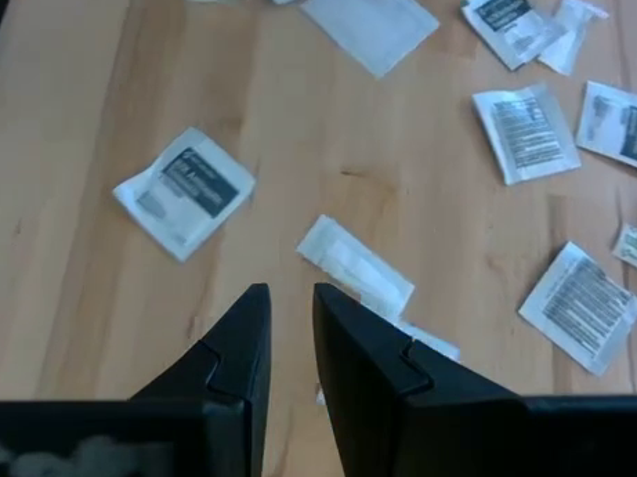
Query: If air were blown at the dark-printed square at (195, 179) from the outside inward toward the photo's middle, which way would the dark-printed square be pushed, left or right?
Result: right
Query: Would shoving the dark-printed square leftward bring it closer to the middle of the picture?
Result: no
